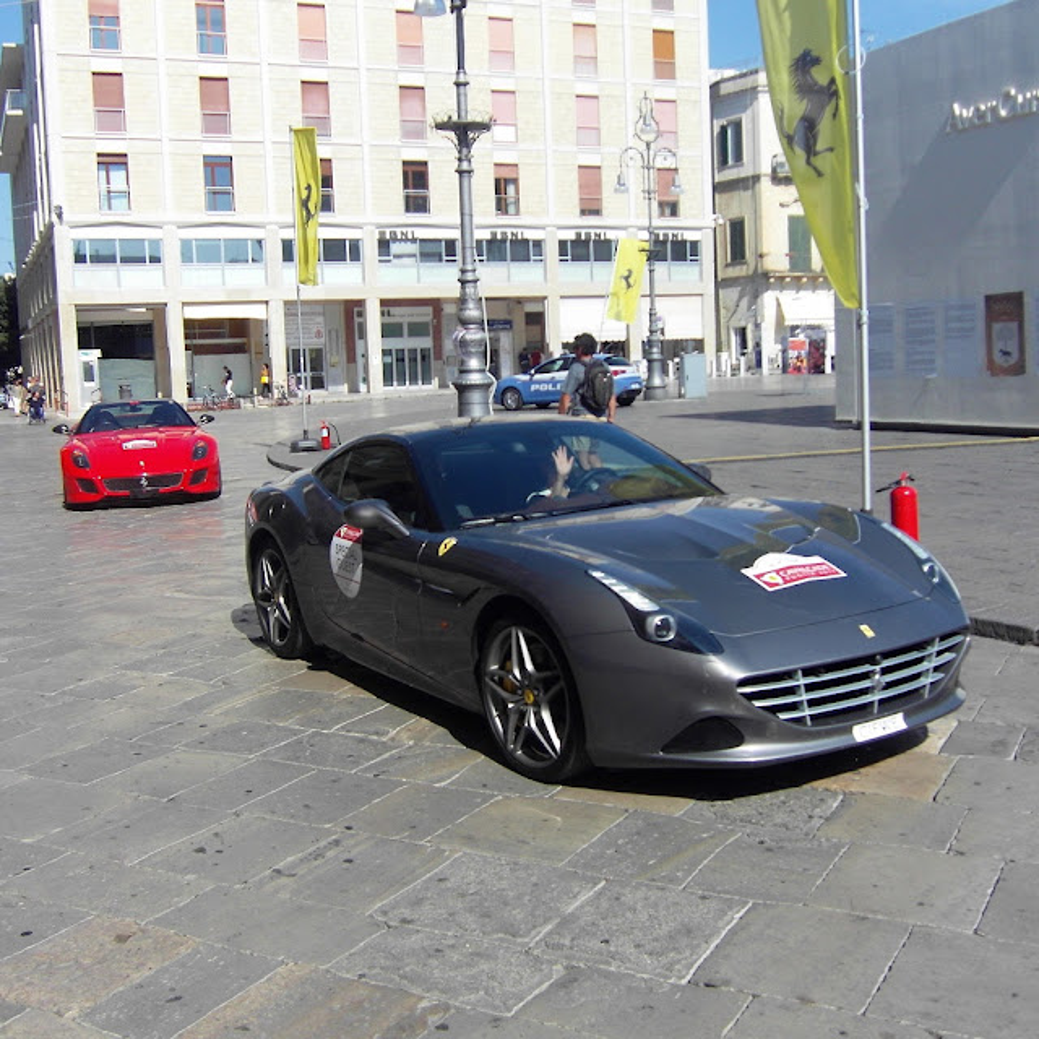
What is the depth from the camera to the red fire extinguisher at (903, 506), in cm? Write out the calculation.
Edges: (904, 472), (907, 536)
Actual size across the line of sight ≈ 36.5 cm
Size in pixels = √((907 − 904)² + (536 − 472)²) = 64 px
Focal length ≈ 1330 px
Distance = focal length × actual size ÷ size in pixels = 1330 × 36.5 ÷ 64 = 758.5 cm
